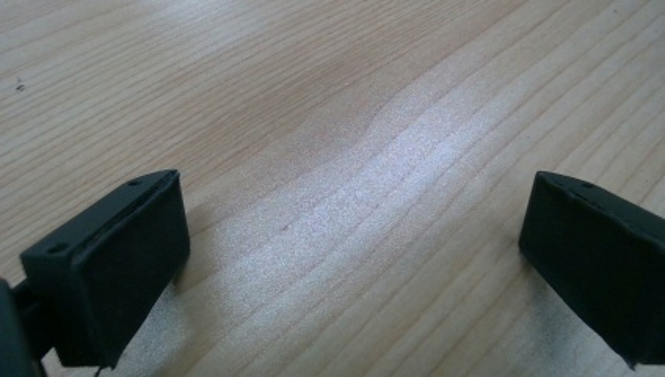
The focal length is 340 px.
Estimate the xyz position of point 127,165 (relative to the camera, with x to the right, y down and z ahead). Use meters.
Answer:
(-0.066, -0.007, 0.109)

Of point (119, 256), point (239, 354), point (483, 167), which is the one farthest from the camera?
point (483, 167)

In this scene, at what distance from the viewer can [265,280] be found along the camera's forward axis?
3.79 inches

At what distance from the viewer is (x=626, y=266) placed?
2.37 inches

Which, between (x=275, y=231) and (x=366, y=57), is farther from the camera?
(x=366, y=57)

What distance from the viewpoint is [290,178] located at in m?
0.108

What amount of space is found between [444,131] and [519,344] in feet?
0.220

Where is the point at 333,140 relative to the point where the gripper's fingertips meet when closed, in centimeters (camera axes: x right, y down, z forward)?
(-1.0, -1.8, 0.2)

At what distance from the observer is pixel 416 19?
0.439ft

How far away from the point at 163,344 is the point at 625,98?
17.0 centimetres

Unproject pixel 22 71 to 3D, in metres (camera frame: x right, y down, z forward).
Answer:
(-0.111, -0.042, 0.121)

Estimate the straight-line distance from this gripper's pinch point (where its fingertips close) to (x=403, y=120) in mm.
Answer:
30

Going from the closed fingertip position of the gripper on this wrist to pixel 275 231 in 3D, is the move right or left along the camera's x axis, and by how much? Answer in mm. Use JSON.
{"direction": "left", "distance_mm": 27}

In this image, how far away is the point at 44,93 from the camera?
0.387 ft

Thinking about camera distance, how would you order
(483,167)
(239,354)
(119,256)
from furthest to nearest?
(483,167), (239,354), (119,256)

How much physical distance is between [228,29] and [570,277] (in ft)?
0.442

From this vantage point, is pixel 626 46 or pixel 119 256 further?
pixel 626 46

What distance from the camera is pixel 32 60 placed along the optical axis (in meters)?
0.123

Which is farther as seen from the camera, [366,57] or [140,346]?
[366,57]

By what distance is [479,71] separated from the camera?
125 millimetres

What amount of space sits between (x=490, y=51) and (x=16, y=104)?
6.71 inches

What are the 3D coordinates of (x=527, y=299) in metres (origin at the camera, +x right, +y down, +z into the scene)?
(0.055, 0.031, 0.095)

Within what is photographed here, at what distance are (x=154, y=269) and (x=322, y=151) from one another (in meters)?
0.060

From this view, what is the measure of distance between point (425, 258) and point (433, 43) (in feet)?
0.270

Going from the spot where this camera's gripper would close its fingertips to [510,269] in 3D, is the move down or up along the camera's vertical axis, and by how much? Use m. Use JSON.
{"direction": "down", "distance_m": 0.021}

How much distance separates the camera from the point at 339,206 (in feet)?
0.344

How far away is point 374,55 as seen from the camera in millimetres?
127
